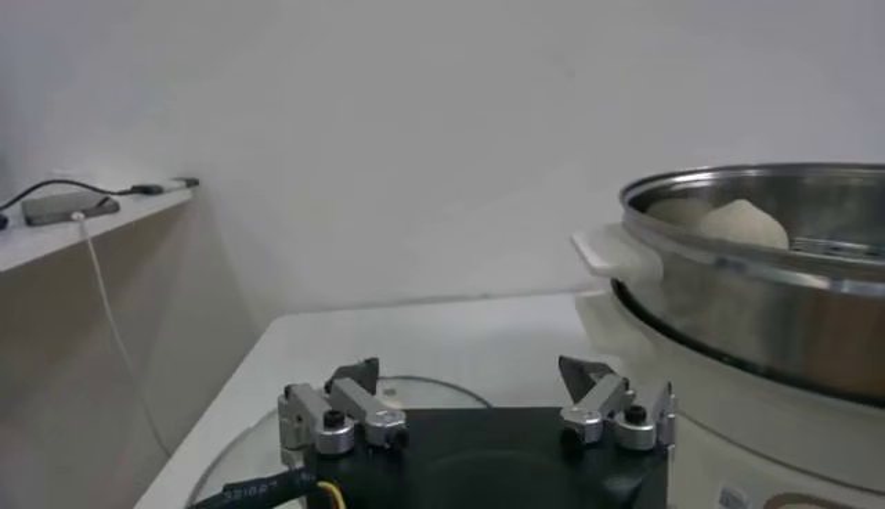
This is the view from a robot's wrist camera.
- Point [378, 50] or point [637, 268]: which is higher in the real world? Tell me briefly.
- It's point [378, 50].
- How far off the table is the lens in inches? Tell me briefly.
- The camera is at 12.2 inches.
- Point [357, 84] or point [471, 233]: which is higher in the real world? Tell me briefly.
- It's point [357, 84].
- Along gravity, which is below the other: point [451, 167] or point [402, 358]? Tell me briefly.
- It's point [402, 358].
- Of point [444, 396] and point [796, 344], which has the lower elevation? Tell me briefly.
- It's point [444, 396].
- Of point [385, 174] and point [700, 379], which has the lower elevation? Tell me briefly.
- Point [700, 379] is lower.
